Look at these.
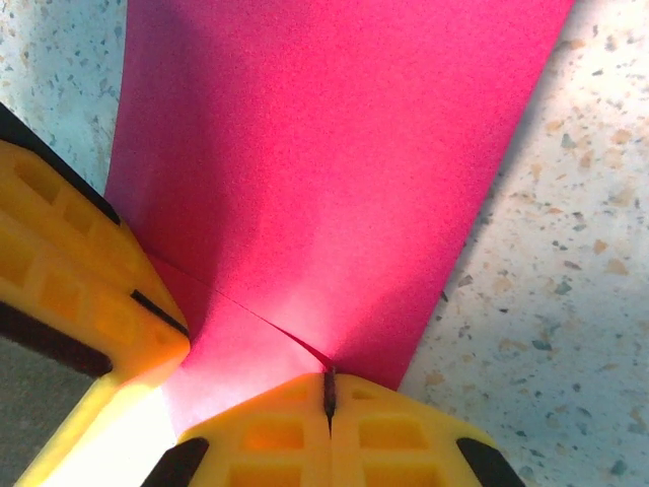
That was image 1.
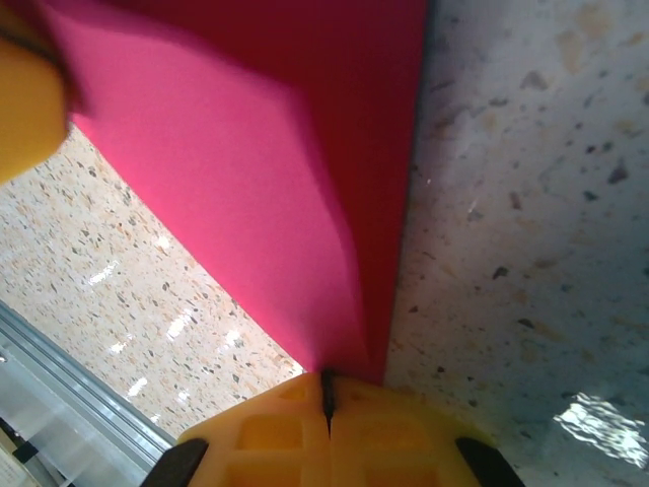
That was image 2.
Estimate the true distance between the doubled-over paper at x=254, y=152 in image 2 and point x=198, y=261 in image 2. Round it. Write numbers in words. four centimetres
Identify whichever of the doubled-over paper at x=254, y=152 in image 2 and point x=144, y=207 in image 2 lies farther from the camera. point x=144, y=207 in image 2
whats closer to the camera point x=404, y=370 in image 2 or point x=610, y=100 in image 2 point x=610, y=100 in image 2
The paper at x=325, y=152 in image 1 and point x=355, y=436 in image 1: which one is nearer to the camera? point x=355, y=436 in image 1
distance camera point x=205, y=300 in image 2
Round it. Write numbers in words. eleven centimetres
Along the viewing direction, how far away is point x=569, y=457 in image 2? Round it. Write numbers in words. seven centimetres
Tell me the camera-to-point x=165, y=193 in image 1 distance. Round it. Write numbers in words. ten centimetres
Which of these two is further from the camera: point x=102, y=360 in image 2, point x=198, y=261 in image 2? point x=102, y=360 in image 2
